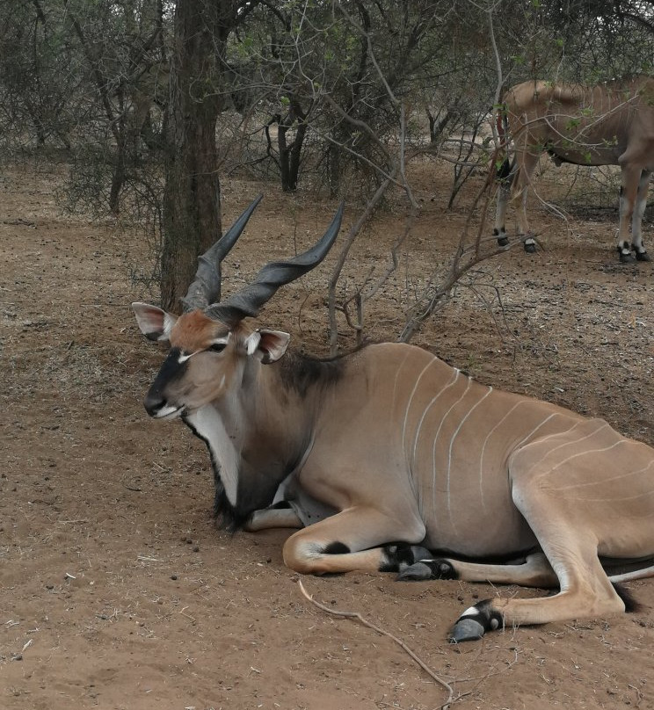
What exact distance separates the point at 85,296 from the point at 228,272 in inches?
69.6

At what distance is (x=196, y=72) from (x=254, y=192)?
963 centimetres

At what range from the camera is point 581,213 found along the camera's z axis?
797 inches

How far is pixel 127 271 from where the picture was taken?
13.9 m

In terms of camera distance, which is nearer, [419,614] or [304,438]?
[419,614]

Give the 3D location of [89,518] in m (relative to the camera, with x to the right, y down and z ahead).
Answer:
(-0.85, 0.58, 7.11)

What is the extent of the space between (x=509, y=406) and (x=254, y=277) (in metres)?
6.98

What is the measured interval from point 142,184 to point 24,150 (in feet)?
2.17

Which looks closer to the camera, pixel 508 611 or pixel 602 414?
pixel 508 611

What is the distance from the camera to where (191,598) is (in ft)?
19.0

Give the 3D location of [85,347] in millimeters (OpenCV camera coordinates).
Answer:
(-1304, -40, 10805)

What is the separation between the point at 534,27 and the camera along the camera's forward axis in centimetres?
819

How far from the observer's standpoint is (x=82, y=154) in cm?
1050

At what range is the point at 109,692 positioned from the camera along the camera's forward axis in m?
4.65

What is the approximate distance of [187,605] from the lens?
568 cm

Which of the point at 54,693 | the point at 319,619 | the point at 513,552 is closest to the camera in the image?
the point at 54,693

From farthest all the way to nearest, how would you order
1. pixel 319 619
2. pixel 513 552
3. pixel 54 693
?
pixel 513 552, pixel 319 619, pixel 54 693

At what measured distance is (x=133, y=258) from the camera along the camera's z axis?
14562 mm

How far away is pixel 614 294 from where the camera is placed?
14461 mm

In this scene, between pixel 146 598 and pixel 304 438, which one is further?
pixel 304 438

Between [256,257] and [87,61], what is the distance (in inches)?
220

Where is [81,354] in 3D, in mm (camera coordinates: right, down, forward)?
(-1305, -2, 10617)

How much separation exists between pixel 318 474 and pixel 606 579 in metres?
1.36
